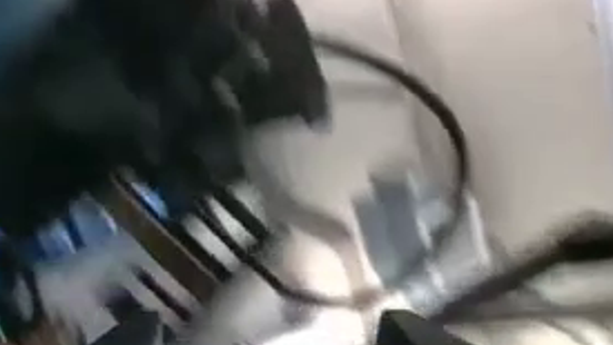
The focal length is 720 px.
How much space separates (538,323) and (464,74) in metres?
2.347

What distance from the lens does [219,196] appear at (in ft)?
0.814

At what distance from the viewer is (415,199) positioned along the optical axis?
10.174ft

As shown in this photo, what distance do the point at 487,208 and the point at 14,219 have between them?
10.353 ft

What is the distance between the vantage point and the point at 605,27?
6.058ft

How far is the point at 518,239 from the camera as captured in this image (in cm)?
316.0

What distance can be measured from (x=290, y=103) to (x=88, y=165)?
101 mm

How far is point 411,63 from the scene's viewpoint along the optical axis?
327.5 cm

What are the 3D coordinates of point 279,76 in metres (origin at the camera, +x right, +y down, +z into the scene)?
(-0.012, -0.039, 0.297)

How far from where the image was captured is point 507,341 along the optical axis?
11.227 ft

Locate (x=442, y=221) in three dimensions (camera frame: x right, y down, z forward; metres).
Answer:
(0.561, 0.211, 3.135)

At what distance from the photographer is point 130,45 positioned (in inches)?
9.64

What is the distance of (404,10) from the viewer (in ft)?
10.520

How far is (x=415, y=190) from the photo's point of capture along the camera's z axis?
10.233 ft

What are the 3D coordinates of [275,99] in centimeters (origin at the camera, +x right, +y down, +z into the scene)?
(-1.4, -3.0, 29.7)

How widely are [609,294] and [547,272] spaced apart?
0.093 m
